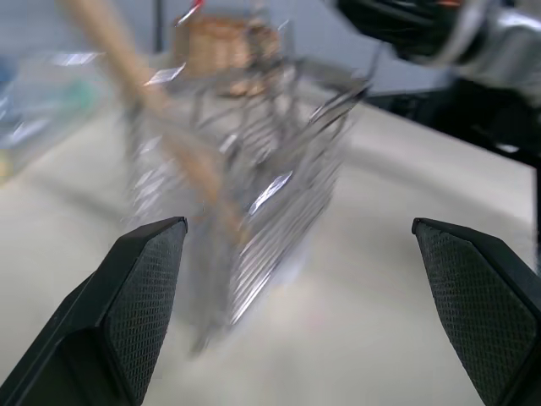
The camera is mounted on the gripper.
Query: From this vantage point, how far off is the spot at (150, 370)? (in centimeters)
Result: About 7.3cm.
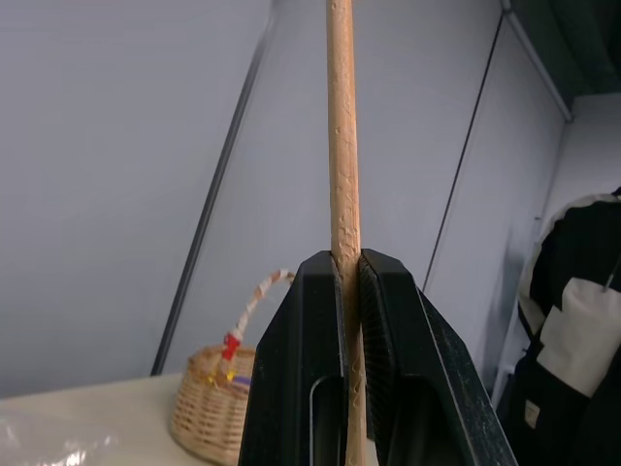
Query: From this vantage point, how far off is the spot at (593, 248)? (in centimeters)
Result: About 84.0cm.
